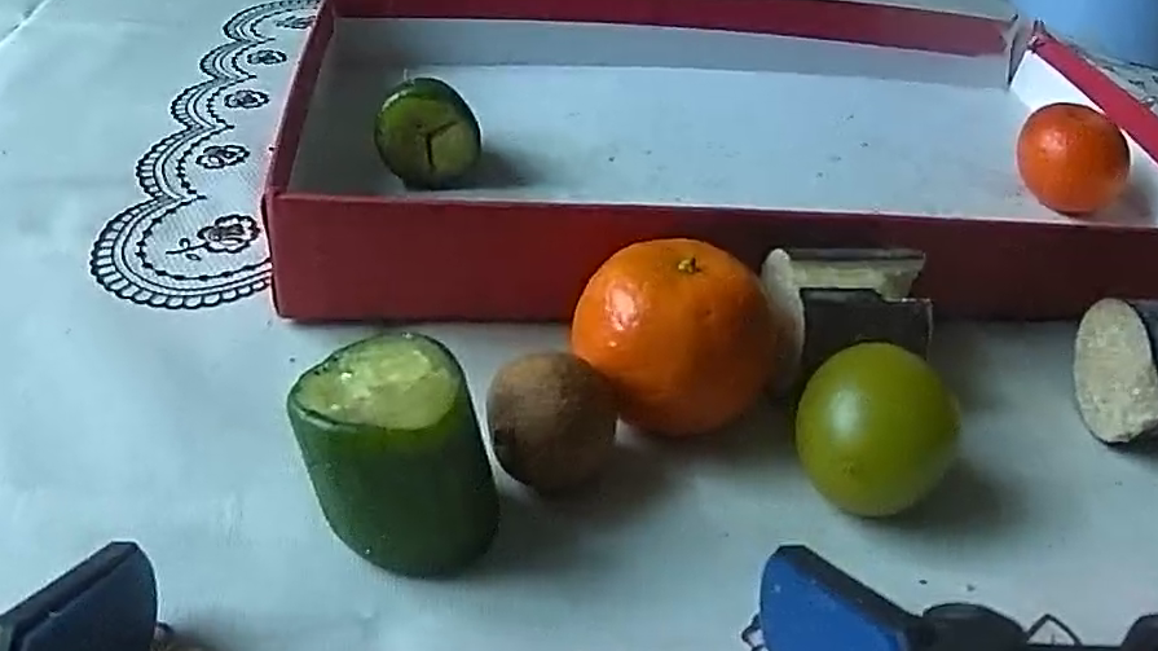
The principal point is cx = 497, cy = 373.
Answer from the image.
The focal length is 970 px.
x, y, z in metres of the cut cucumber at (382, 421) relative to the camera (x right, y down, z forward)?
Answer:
(-0.013, 0.015, 0.154)
